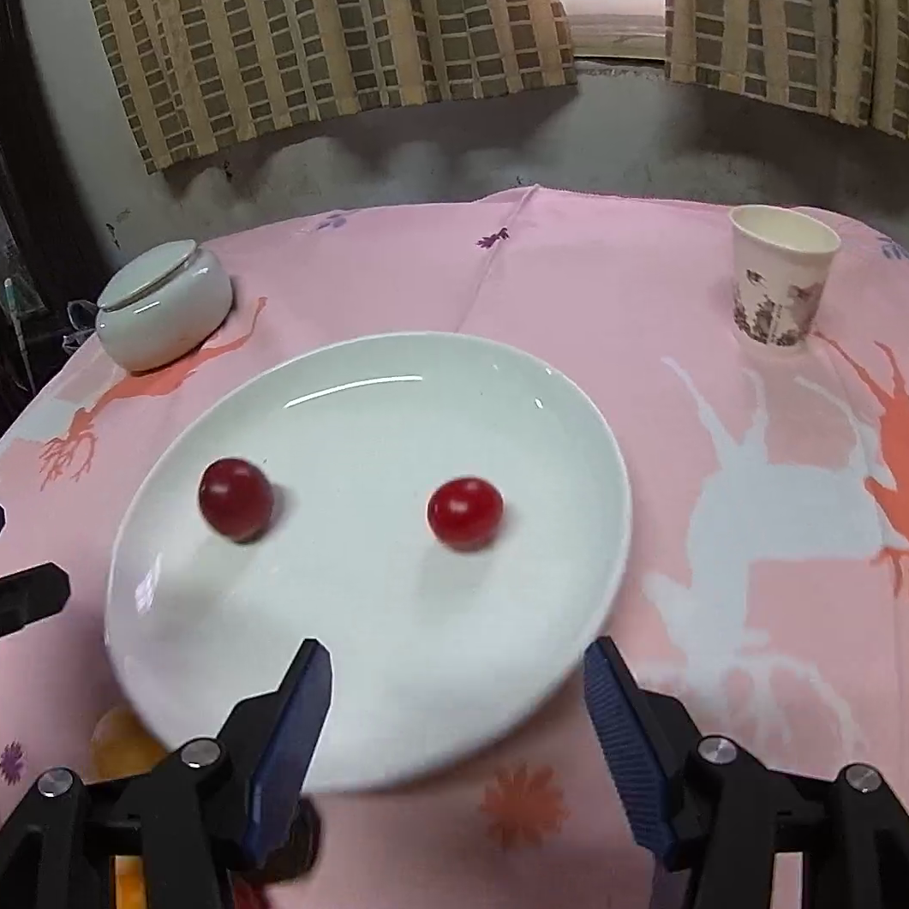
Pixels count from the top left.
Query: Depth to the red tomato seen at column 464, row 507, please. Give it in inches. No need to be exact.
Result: approximately 9 in
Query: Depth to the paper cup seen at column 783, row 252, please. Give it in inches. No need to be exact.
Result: approximately 9 in
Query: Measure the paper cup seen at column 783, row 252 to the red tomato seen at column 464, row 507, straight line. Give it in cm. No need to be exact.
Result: approximately 22 cm
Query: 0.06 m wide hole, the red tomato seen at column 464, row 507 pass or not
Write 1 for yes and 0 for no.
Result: 1
